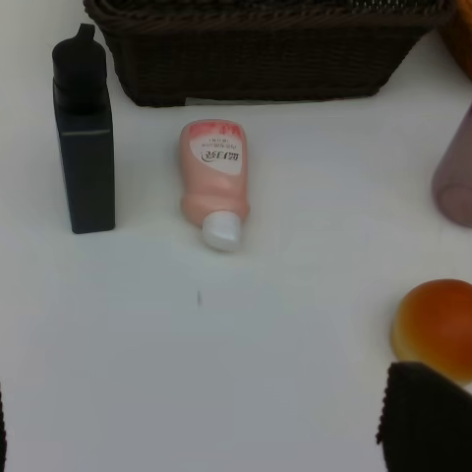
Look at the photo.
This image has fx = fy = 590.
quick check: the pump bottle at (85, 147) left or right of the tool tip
left

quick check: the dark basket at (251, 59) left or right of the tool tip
right

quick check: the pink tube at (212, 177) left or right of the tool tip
right

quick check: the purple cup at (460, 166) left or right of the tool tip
right

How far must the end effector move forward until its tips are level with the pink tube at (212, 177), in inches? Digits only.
12.9

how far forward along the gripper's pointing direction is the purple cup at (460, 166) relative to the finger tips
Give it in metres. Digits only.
0.334

